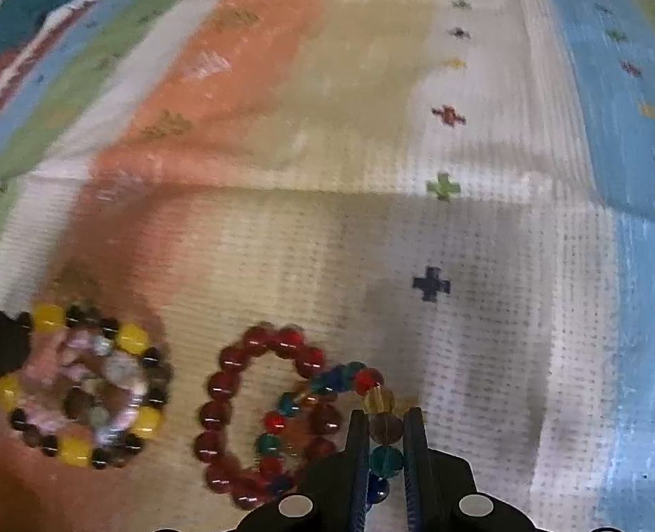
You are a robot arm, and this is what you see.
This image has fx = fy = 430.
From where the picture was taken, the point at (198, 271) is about 20.3 centimetres away.
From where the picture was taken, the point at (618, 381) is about 14.0 centimetres away.
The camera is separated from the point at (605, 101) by 22.7 centimetres.
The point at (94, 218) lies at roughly 23.7 centimetres from the camera.
